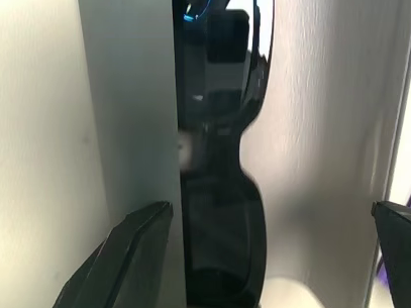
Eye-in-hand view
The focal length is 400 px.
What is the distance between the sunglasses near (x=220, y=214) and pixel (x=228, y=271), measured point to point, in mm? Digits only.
24
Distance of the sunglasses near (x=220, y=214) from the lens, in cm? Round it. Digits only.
14
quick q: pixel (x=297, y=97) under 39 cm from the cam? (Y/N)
Y
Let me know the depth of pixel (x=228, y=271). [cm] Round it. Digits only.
15
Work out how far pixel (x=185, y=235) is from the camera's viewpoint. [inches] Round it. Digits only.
5
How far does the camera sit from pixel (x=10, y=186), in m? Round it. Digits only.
0.13
